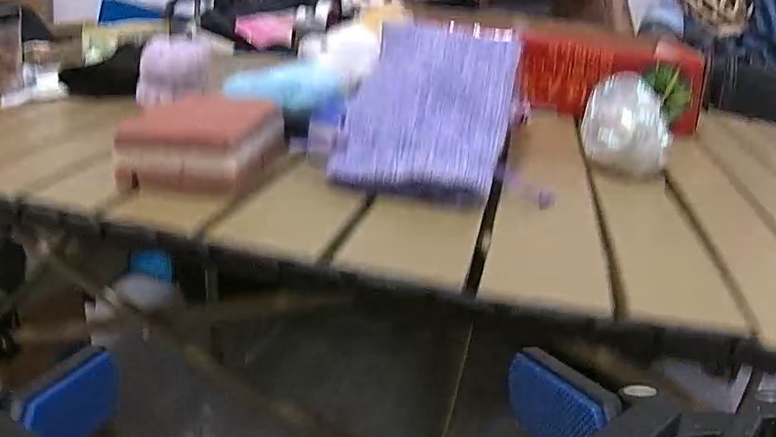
How wide is the purple pouch at column 428, row 121, for grasping purposes? Answer: approximately 90 millimeters
Report the depth value at the purple pouch at column 428, row 121. Answer: approximately 315 millimeters
